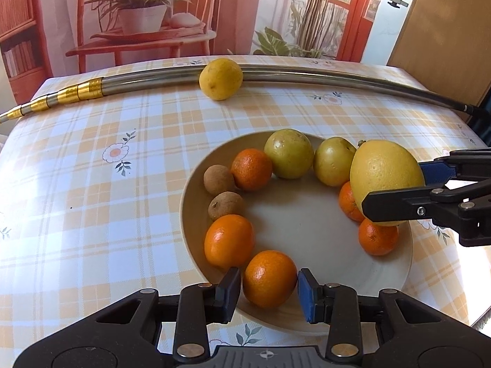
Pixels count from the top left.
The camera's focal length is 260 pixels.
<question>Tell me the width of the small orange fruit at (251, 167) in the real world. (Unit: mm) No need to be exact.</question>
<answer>35 millimetres</answer>
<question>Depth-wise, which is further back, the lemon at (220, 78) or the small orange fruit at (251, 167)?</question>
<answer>The lemon</answer>
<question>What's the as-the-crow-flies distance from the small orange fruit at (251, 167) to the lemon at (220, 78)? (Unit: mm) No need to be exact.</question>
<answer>155 millimetres</answer>
